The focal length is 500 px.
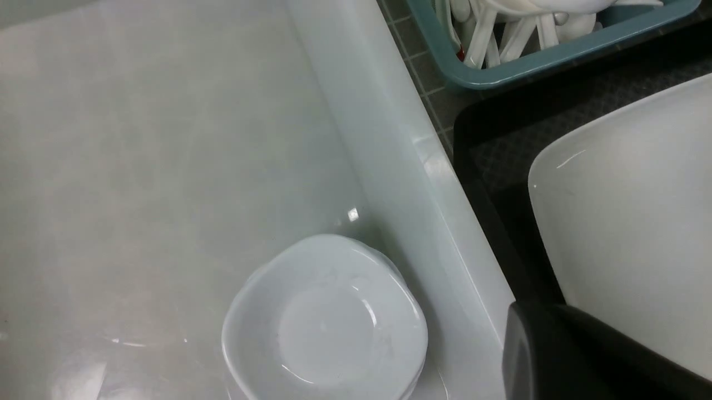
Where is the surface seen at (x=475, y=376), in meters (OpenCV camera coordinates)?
(0.075, 0.109, 0.323)

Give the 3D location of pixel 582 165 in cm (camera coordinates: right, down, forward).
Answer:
(19.6, -3.6, 44.0)

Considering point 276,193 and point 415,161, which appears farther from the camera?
point 276,193

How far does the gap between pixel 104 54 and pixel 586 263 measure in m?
0.453

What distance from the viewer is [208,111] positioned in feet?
1.438

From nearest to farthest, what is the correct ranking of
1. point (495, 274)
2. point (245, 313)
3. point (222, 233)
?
point (495, 274) → point (245, 313) → point (222, 233)

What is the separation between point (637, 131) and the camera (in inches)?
17.69

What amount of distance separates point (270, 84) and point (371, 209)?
14.4 centimetres

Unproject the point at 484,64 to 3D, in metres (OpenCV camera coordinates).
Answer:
(0.104, -0.117, 0.415)

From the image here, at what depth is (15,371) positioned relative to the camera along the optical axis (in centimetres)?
38.8

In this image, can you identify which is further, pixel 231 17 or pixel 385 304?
pixel 231 17

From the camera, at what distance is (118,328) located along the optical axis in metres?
0.397

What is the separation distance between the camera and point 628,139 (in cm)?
44.7

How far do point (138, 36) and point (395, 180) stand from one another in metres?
0.284

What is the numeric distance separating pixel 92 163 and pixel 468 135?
12.72 inches

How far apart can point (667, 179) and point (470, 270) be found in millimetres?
270

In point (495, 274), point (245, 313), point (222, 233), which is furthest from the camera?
point (222, 233)

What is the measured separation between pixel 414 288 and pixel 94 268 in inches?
10.06

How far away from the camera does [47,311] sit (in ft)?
1.306

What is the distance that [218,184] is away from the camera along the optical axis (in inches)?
16.70

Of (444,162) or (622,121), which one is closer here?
(444,162)

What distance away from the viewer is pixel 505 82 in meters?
0.366

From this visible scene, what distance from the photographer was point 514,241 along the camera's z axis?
16.36 inches
